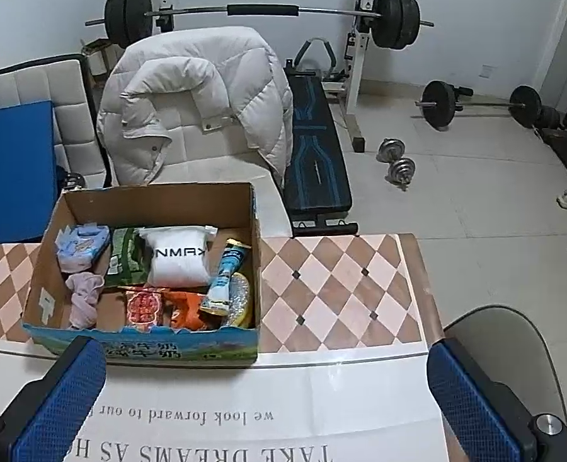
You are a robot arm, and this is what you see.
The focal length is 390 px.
How distant is the spot at pixel (254, 62) from the pale purple cloth near (83, 296)? Give it in millimeters. A rough figure will do. Just the number. Answer "None" if you can't see it.
818
Find a light blue packet and give the pixel. Answer "None" if you can't see it.
(83, 245)
red packet visible? Write 1 for yes and 0 for no.
1
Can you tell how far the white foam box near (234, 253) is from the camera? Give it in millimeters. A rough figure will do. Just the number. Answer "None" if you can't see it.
None
Is it the case that the spot at pixel (503, 445) is closer to the camera than the spot at pixel (94, 307)? Write 1 for yes and 0 for no.
1
Where along the depth axis is the grey chair near (501, 342), counting from the camera? Give it in millimeters. A rough figure will do. Just the number. Answer "None" if you can't see it.
499
